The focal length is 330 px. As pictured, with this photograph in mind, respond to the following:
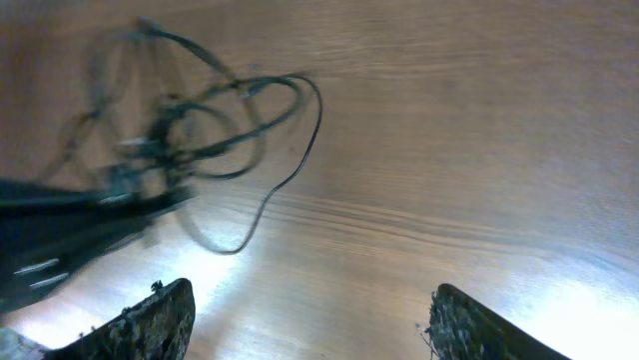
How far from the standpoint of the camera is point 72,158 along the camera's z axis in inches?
22.93

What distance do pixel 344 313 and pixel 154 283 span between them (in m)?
0.34

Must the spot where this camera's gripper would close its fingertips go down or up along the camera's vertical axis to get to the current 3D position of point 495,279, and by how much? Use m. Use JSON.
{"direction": "down", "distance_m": 0.065}

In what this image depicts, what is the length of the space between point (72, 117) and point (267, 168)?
40.7 centimetres

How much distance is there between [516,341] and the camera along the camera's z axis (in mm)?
61

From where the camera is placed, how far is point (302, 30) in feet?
1.20

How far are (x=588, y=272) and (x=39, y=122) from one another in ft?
2.81

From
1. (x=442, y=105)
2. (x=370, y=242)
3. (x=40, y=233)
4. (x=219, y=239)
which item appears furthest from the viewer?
(x=219, y=239)

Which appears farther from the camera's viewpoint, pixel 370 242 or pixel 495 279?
pixel 370 242

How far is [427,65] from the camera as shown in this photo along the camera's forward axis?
0.32 m

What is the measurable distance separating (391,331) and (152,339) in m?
0.36

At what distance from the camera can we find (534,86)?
0.931 ft

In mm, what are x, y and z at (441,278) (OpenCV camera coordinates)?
(133, 106, 344)

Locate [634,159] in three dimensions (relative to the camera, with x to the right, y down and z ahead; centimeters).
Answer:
(26.1, -1.6, 26.4)

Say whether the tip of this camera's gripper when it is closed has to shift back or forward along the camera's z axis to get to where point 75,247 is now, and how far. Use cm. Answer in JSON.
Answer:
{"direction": "forward", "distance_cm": 8.6}

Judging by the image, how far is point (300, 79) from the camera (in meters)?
0.38

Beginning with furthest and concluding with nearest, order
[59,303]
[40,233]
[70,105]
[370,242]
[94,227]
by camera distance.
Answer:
1. [59,303]
2. [70,105]
3. [370,242]
4. [94,227]
5. [40,233]

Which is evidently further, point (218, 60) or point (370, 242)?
point (218, 60)

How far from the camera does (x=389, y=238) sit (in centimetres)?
36.1

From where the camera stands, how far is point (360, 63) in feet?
1.13

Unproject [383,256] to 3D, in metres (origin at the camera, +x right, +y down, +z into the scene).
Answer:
(0.076, 0.087, 0.367)

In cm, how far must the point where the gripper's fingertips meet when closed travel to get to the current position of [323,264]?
31.4

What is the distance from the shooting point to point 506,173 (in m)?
0.30

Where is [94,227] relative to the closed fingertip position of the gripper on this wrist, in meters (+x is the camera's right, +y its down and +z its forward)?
(-0.129, -0.007, 0.093)

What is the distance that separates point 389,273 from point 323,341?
5.41 inches

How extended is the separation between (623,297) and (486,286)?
0.11m

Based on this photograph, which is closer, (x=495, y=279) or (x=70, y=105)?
(x=495, y=279)
